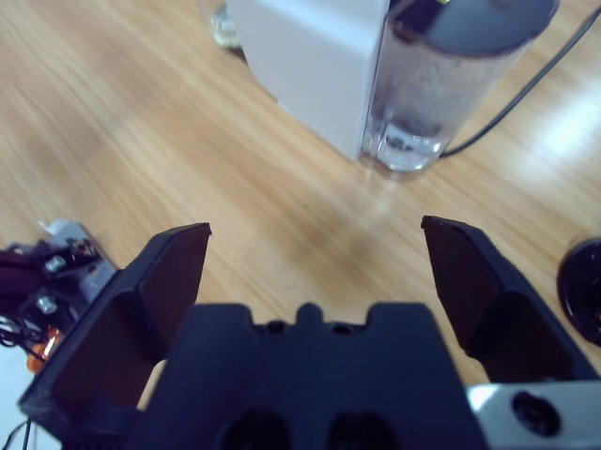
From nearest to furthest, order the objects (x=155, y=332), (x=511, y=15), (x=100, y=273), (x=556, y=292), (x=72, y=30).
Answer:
(x=155, y=332) → (x=511, y=15) → (x=556, y=292) → (x=100, y=273) → (x=72, y=30)

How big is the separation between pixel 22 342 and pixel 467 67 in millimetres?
427

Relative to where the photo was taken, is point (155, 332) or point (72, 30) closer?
point (155, 332)

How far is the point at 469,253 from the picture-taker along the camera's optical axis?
0.088 meters

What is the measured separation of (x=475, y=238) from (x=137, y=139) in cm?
39.2

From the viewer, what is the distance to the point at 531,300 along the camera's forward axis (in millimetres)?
68

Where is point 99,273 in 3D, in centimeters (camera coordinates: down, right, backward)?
(3.8, -22.6, -29.9)

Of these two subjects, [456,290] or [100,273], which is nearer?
[456,290]

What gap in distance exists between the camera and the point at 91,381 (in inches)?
2.40

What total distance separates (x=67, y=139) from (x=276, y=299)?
1.142 feet

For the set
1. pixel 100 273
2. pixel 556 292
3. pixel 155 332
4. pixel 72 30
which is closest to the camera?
pixel 155 332

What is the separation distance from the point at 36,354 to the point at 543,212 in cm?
52.8

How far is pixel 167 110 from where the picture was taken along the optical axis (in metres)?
0.354

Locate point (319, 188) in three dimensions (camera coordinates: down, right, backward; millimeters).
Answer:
(-56, 13, -313)

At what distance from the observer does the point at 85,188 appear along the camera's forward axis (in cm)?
33.6

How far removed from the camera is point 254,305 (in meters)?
0.287

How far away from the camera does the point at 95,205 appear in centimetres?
32.9

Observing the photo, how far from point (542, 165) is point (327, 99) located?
0.804 feet

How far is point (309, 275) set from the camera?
0.952 feet

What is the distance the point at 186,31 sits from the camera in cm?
38.5

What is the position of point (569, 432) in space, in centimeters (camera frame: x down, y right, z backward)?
(3.0, 4.0, -4.1)

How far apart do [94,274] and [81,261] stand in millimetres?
20
